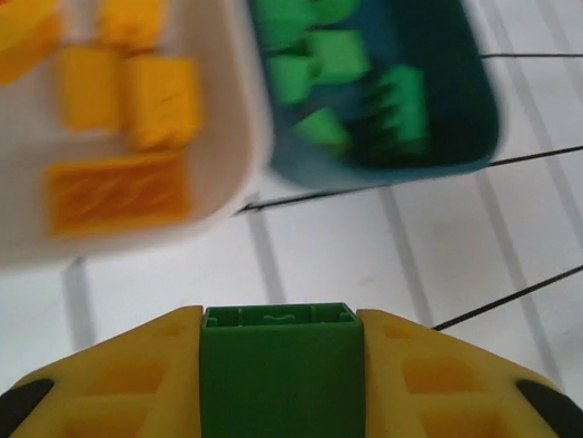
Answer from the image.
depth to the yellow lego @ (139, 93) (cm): 21.1
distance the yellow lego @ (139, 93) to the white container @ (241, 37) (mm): 56
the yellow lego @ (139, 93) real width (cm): 3.6
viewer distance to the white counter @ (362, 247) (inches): 11.0
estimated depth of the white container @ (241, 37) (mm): 207
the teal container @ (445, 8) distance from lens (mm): 303
